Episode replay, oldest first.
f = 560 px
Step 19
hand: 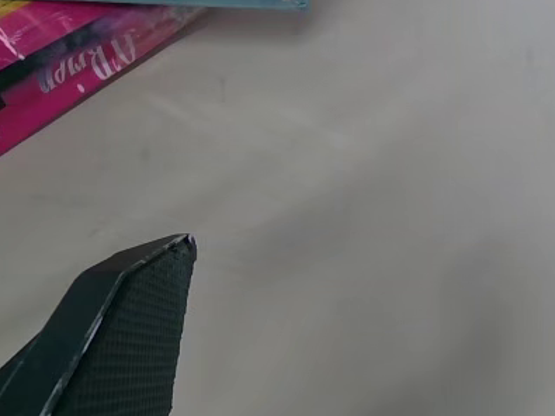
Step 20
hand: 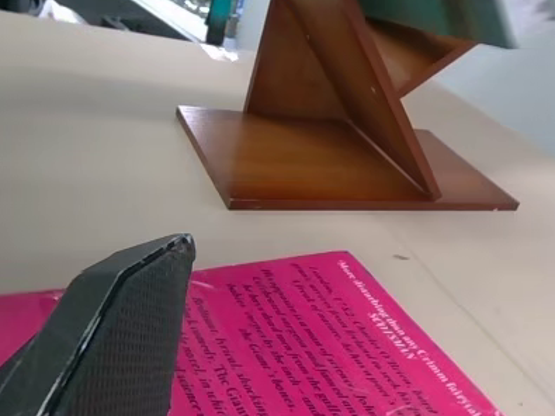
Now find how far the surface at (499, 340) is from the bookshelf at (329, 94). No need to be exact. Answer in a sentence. The straight-line distance between the bookshelf at (329, 94) and the surface at (499, 340) is 30 cm.
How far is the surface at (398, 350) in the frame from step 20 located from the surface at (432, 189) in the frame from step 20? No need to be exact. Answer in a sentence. Measured point to point, the surface at (398, 350) in the frame from step 20 and the surface at (432, 189) in the frame from step 20 are 21 cm apart.
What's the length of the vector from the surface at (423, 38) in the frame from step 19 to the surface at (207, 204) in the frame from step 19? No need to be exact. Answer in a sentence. The real-world distance between the surface at (423, 38) in the frame from step 19 and the surface at (207, 204) in the frame from step 19 is approximately 10 cm.
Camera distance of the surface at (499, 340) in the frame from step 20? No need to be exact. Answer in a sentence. The surface at (499, 340) in the frame from step 20 is at a depth of 32 cm.
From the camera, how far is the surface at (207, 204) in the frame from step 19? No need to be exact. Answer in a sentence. From where the picture was taken, the surface at (207, 204) in the frame from step 19 is about 17 cm away.
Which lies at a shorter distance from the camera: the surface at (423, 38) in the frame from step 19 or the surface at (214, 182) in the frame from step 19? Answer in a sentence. When the surface at (423, 38) in the frame from step 19 and the surface at (214, 182) in the frame from step 19 are compared by distance to the camera, the closer is the surface at (214, 182) in the frame from step 19.
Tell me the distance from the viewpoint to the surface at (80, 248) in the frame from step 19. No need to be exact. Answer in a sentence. The surface at (80, 248) in the frame from step 19 has a depth from the camera of 16 cm.
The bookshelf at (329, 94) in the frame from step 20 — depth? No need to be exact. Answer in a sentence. Looking through the camera, the bookshelf at (329, 94) in the frame from step 20 is about 53 cm away.
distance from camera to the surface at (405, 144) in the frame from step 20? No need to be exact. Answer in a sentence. Looking through the camera, the surface at (405, 144) in the frame from step 20 is about 43 cm away.
